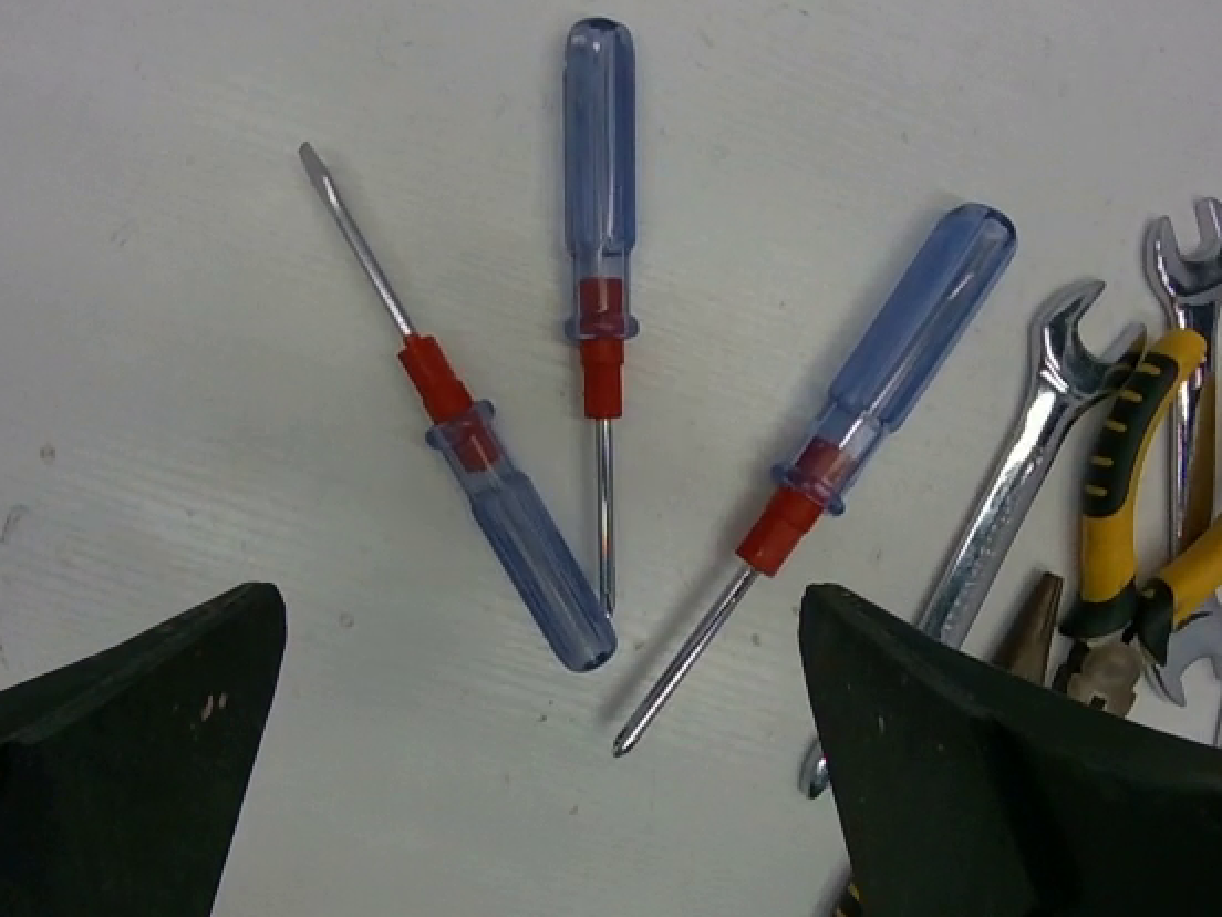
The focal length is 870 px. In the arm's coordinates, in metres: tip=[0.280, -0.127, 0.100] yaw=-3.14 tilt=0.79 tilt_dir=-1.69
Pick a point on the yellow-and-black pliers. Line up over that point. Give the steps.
Yellow-and-black pliers: pixel (1132, 475)
Going straight down, the gripper lands at: (511, 535)
Error right in the image ≈ 0.183 m
Error up in the image ≈ 0.015 m
Image right, in the arm's axes = (cos(yaw), sin(yaw)) = (cos(-3.14), sin(-3.14)) = (-1.000, -0.002)
Image up, in the arm's axes = (-sin(yaw), cos(yaw)) = (0.002, -1.000)
Move = error right * image right + error up * image up = 0.183 * (-1.000, -0.002) + 0.015 * (0.002, -1.000) = (-0.183, -0.015) m
New position = tip + move = (0.280, -0.127) + (-0.183, -0.015) = (0.097, -0.142) m
Length of the move = sqrt((-0.183)^2 + (-0.015)^2) = 0.184 m
Lined up already (within 0.02 m)? 0.184 >= 0.02, so no
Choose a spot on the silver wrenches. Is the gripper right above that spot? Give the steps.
Silver wrenches: pixel (1010, 486)
Going straight down, the gripper lands at: (511, 535)
Error right in the image ≈ 0.153 m
Error up in the image ≈ 0.011 m
Image right, in the arm's axes = (cos(yaw), sin(yaw)) = (cos(-3.14), sin(-3.14)) = (-1.000, -0.002)
Image up, in the arm's axes = (-sin(yaw), cos(yaw)) = (0.002, -1.000)
Move = error right * image right + error up * image up = 0.153 * (-1.000, -0.002) + 0.011 * (0.002, -1.000) = (-0.153, -0.011) m
New position = tip + move = (0.280, -0.127) + (-0.153, -0.011) = (0.127, -0.138) m
Length of the move = sqrt((-0.153)^2 + (-0.011)^2) = 0.153 m
Lined up (within 0.02 m)? 0.153 >= 0.02, so no
